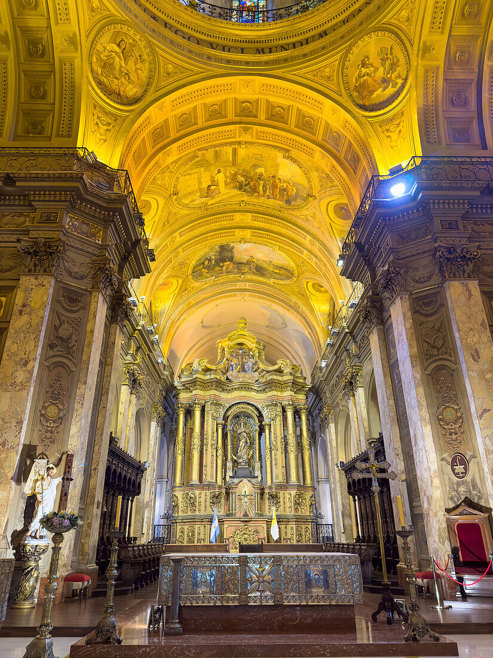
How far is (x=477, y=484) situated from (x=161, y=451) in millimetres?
17751

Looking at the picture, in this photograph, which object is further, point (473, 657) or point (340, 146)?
point (340, 146)

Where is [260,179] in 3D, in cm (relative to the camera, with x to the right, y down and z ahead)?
(52, -568, 1770)

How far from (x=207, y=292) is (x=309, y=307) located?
5.22m

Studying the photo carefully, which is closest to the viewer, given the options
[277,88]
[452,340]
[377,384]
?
[452,340]

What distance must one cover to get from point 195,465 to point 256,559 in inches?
598

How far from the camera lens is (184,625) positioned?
6.05 metres

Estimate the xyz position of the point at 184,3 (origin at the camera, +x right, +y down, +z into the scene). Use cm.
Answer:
(-182, -953, 1364)

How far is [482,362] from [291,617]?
6271 mm

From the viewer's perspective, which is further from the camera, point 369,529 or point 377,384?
point 369,529

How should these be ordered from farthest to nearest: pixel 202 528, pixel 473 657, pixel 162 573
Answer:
pixel 202 528 > pixel 162 573 > pixel 473 657

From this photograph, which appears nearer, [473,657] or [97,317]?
[473,657]

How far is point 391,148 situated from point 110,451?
11460 millimetres

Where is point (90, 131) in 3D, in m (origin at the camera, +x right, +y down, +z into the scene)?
(-4.21, -5.32, 12.56)

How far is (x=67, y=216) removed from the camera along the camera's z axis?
1080 cm

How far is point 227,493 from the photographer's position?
819 inches

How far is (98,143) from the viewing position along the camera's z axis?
12781 mm

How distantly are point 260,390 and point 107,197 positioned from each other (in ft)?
45.8

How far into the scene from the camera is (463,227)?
36.0 feet

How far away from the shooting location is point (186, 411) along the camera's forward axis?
22734 millimetres

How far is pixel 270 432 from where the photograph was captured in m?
22.2

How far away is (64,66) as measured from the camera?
1213 cm

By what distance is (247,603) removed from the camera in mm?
6145
